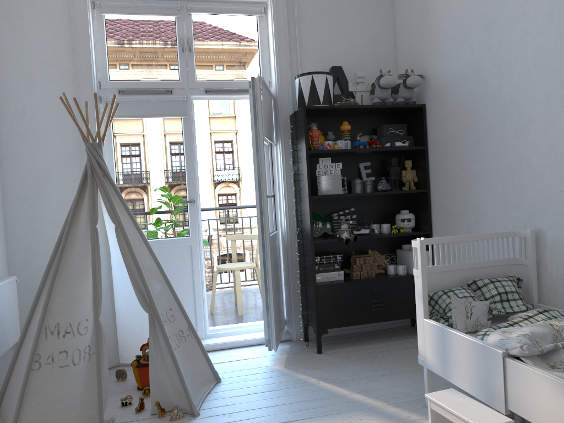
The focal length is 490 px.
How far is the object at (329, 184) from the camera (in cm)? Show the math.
Edge pixels: (317, 184), (342, 184)
Real size ~ 17.3 cm
Size in pixels = 342 - 317 = 25 px
Distance from the camera = focal length * real size / size in pixels = 490 * 17.3 / 25 = 339.1 cm
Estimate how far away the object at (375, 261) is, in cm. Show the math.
Edge pixels: (343, 270), (388, 263)
Real size ~ 34.0 cm
Size in pixels = sqrt((388 - 343)**2 + (270 - 263)**2) = 46 px
Distance from the camera = focal length * real size / size in pixels = 490 * 34.0 / 46 = 362.2 cm
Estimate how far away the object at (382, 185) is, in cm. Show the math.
Edge pixels: (363, 182), (400, 182)
Real size ~ 27.0 cm
Size in pixels = 400 - 363 = 37 px
Distance from the camera = focal length * real size / size in pixels = 490 * 27.0 / 37 = 357.6 cm
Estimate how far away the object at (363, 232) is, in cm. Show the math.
Edge pixels: (351, 231), (378, 232)
Real size ~ 19.8 cm
Size in pixels = sqrt((378 - 351)**2 + (232 - 231)**2) = 27 px
Distance from the camera = focal length * real size / size in pixels = 490 * 19.8 / 27 = 359.3 cm
